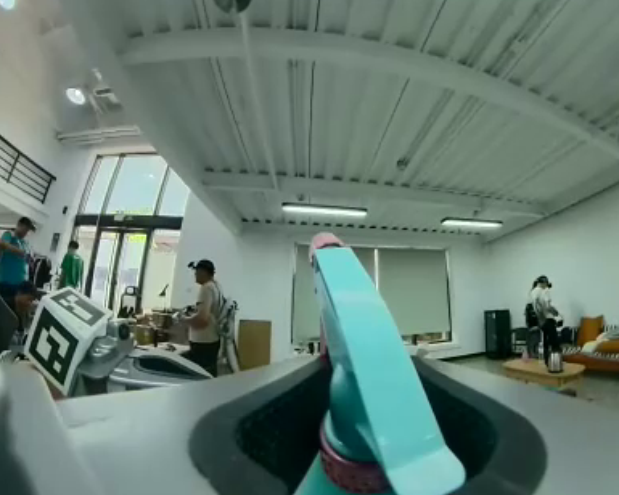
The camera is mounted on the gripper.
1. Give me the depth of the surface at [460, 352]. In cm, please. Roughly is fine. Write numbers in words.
Four hundred forty-six centimetres.
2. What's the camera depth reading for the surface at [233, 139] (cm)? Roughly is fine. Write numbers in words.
Two hundred sixty-one centimetres.
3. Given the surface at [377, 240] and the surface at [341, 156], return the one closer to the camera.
The surface at [341, 156].
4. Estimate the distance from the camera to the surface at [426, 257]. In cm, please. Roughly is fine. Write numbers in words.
Five hundred eighteen centimetres.
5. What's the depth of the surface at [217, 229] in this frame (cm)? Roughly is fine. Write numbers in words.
Five hundred thirty-one centimetres.
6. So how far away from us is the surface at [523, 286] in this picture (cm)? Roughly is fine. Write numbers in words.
Three hundred seventy-three centimetres.
